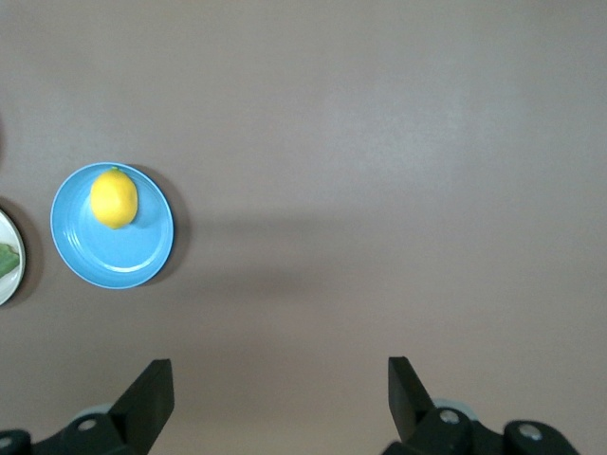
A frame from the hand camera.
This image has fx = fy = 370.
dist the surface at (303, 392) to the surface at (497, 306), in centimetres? Approx. 34 cm.
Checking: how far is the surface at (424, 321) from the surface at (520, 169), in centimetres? Approx. 27 cm.
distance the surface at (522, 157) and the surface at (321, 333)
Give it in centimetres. Approx. 40 cm.
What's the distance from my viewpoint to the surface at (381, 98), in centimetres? Approx. 53 cm.
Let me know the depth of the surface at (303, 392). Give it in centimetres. Approx. 60 cm.
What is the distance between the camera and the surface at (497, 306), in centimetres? Approx. 56 cm.
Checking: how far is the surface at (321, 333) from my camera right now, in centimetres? Approx. 59 cm.
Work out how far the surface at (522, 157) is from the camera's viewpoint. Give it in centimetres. Approx. 52 cm.
